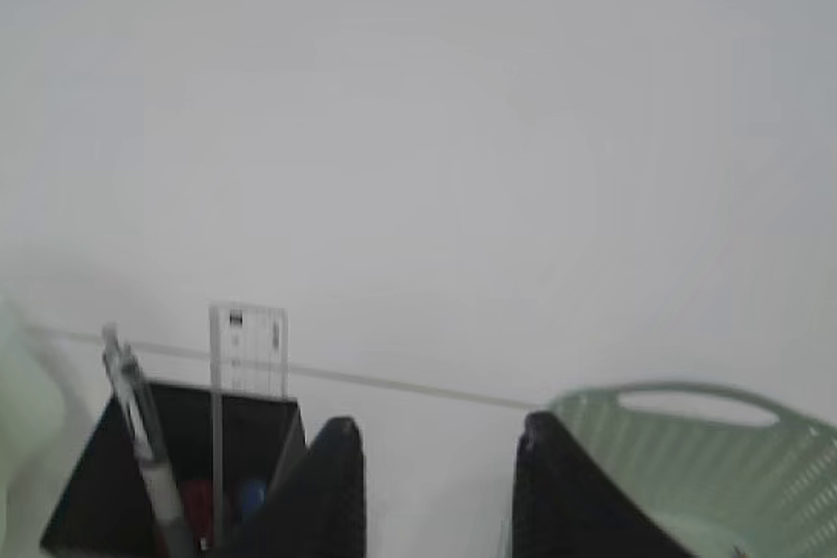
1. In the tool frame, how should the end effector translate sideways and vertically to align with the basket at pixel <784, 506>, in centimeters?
16.2 to the right, then 16.4 down
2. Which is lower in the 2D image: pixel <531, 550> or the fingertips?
pixel <531, 550>
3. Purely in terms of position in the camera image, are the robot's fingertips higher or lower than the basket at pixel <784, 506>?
higher
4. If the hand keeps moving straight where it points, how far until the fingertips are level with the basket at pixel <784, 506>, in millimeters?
166
